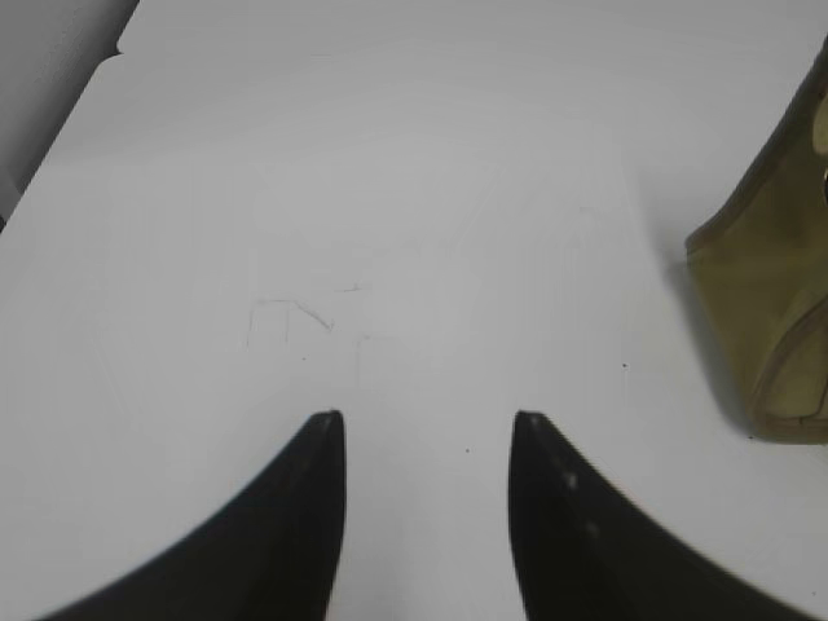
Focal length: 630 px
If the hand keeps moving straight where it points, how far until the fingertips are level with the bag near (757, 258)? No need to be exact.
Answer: 27 cm
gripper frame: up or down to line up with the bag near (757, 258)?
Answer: down
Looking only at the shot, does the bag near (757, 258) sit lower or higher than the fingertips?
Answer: higher
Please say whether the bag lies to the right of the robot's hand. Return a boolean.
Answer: true
